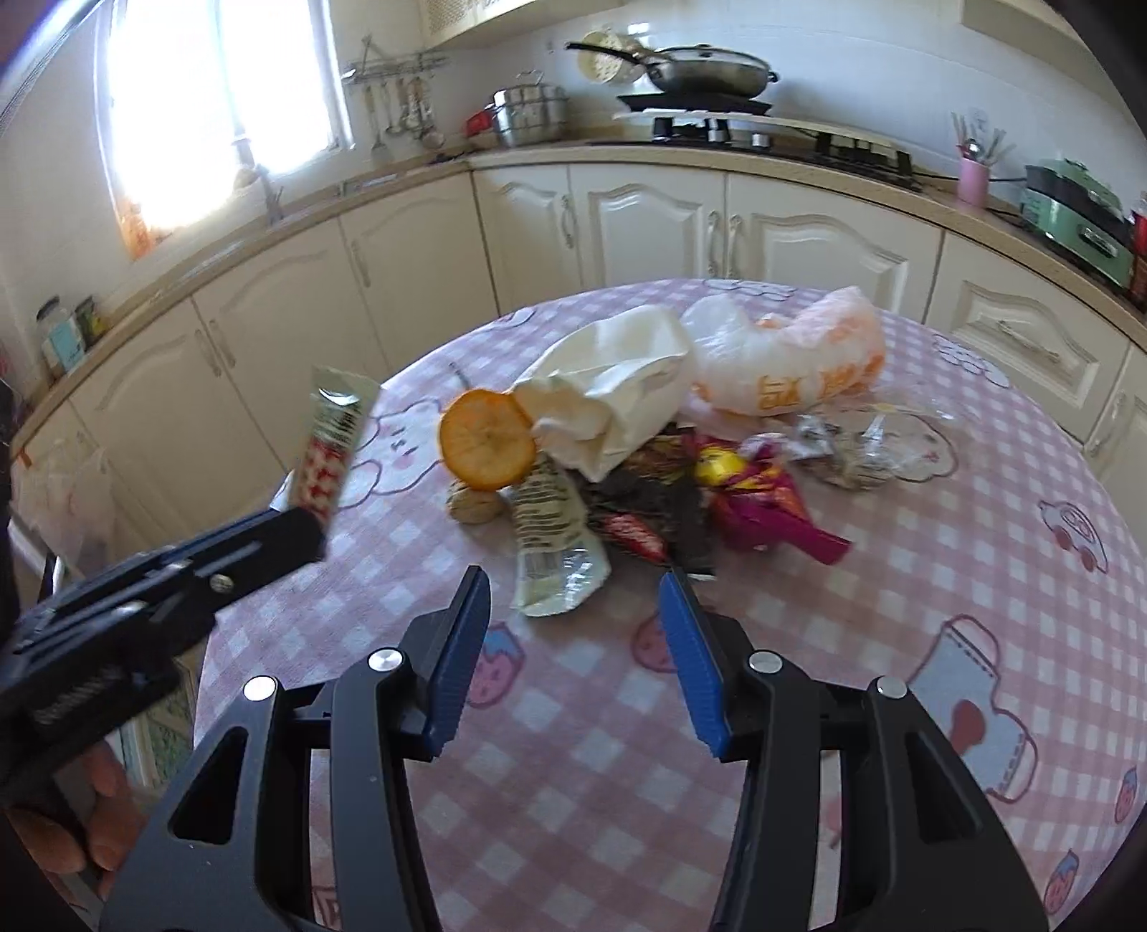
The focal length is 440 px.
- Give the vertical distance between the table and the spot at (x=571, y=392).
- roughly 2.0 inches
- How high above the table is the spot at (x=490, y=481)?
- roughly 0.7 inches
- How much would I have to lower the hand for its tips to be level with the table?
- roughly 1.1 inches
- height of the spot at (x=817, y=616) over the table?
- roughly 0.0 inches
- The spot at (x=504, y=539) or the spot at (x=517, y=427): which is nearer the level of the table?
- the spot at (x=504, y=539)
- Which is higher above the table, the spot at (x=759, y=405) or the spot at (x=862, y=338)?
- the spot at (x=862, y=338)
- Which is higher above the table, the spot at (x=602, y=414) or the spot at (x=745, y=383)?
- the spot at (x=602, y=414)
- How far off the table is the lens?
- roughly 5.6 inches
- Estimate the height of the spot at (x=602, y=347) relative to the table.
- roughly 1.8 inches
